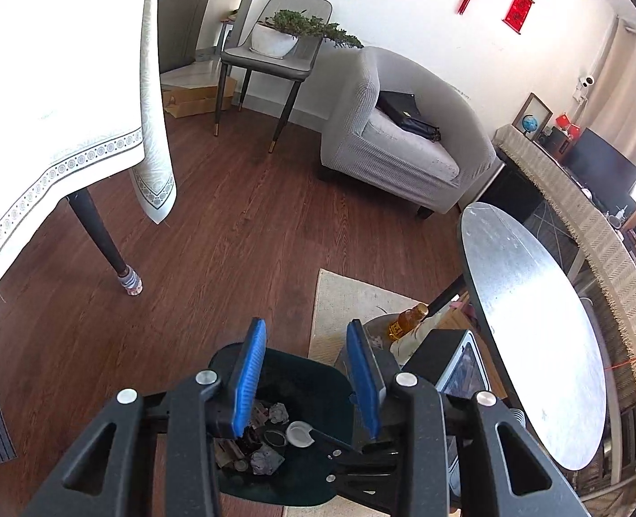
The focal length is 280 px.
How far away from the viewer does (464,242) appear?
0.974 ft

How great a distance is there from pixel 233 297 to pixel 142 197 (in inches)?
15.68

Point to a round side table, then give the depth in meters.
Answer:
[533,318], 0.266 meters

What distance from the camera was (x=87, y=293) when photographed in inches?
21.27

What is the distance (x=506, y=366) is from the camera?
19.4 cm

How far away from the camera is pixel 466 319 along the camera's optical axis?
0.366 meters

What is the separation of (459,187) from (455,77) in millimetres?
772

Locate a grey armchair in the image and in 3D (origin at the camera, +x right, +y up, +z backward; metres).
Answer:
(398, 147), at (0.328, 0.441, -1.011)

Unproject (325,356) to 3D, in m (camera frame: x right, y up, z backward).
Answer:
(0.021, -0.262, -0.711)

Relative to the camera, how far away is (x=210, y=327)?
64.4cm

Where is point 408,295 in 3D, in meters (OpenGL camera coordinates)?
(0.335, -0.135, -0.977)

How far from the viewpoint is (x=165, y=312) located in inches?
24.33

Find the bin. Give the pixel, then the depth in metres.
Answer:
(309, 381), 0.439 metres

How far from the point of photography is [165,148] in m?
0.355

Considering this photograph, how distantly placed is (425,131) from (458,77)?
0.585m

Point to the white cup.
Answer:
(300,433)

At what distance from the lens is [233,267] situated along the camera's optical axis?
0.786m

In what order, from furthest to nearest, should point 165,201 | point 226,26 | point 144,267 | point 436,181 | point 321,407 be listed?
point 226,26
point 436,181
point 144,267
point 321,407
point 165,201

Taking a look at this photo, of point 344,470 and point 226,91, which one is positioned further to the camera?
point 226,91

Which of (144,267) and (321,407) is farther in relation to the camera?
(144,267)

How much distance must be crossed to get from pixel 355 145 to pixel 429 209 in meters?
0.564
